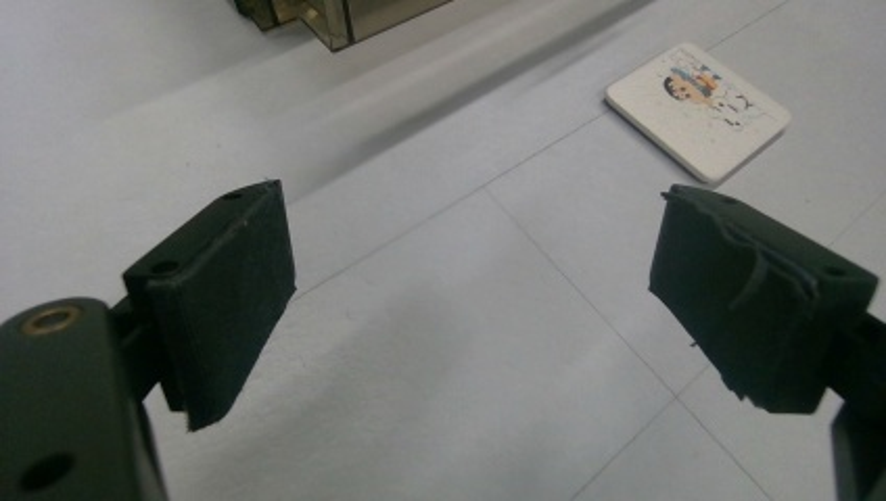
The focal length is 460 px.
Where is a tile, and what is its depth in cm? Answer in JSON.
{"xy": [675, 464], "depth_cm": 12.7}
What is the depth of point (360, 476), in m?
0.120
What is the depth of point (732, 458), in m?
0.128
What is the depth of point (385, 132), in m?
0.176
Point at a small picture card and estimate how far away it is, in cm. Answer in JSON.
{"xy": [705, 115], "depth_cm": 18.1}
